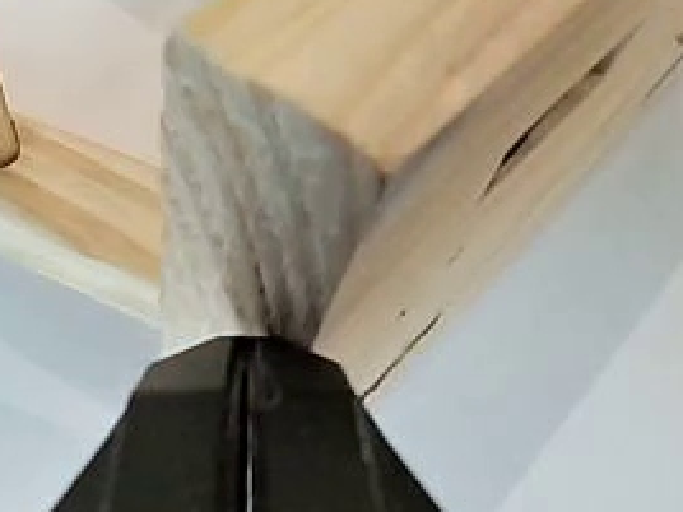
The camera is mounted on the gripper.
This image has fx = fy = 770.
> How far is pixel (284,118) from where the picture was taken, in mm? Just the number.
73
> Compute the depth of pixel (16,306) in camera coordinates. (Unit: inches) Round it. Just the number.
8
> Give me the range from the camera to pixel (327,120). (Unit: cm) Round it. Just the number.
7
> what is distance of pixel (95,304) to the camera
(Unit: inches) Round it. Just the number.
9
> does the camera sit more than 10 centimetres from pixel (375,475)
No
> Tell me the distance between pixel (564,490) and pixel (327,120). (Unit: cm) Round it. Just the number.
16
